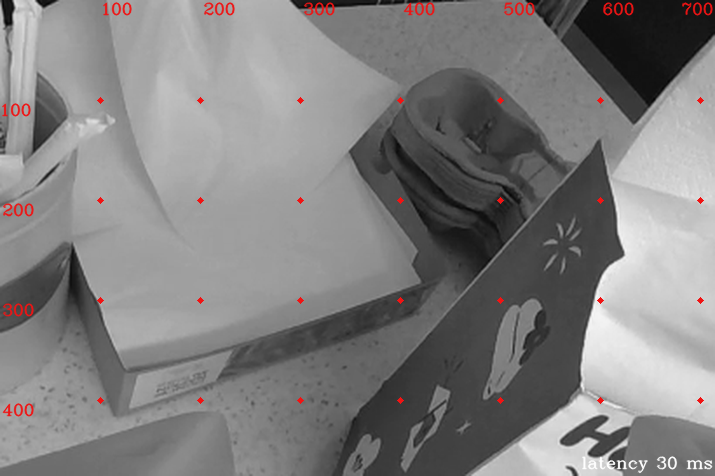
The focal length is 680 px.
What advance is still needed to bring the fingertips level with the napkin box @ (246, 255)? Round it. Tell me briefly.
About 12 inches.
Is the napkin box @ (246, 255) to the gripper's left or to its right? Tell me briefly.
Left!
